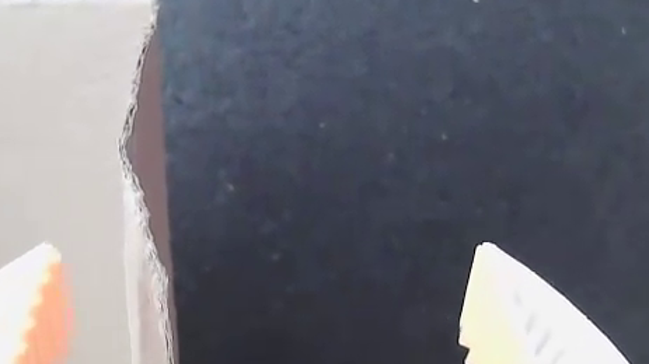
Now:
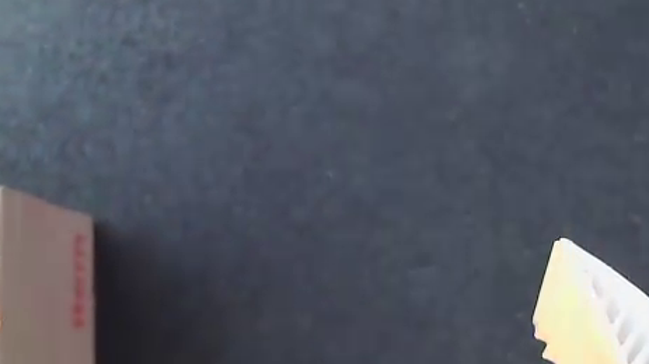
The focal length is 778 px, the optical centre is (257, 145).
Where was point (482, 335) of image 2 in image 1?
out of view
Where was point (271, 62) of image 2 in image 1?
[557, 265]
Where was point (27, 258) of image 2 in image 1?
out of view
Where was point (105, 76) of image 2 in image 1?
[339, 226]
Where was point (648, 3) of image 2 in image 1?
out of view
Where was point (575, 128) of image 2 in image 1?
out of view
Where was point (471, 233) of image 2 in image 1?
out of view
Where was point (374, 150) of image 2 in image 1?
out of view
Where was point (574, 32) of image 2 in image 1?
out of view
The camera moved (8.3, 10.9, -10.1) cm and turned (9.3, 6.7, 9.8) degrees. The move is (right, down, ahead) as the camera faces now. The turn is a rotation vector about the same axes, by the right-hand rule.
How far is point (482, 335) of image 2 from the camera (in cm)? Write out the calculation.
Same point in image 1: out of view, so can't triangulate
Depth by eye ≈ 31.2 cm
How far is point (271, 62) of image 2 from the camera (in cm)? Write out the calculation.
Same point in image 1: (557, 265)
Lens distortion: too large to triangulate
Depth by eye ≈ 36.6 cm
